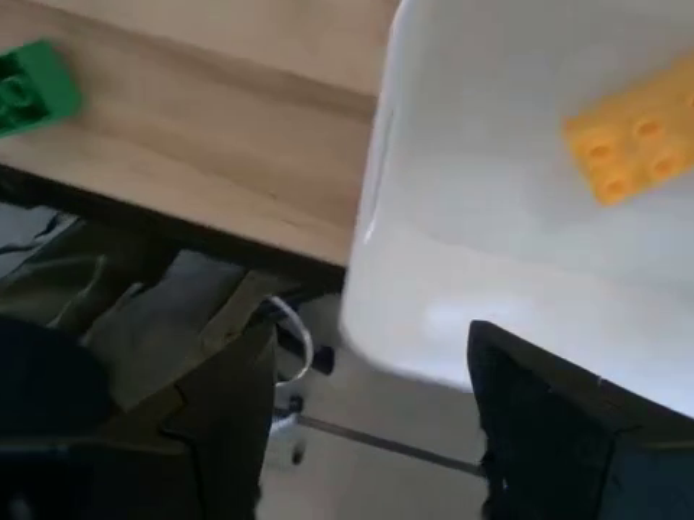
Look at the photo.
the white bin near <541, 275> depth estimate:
9.0 inches
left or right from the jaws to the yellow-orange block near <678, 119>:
right
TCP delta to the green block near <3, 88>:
left by 6.2 inches, up by 2.2 inches, forward by 4.9 inches
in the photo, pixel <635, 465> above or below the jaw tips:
below
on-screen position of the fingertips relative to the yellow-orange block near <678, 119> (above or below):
below
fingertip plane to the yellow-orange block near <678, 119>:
3.4 inches
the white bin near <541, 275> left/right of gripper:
right
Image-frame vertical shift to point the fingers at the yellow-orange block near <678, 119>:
up
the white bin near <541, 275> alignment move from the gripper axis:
right by 3.6 inches, down by 1.2 inches
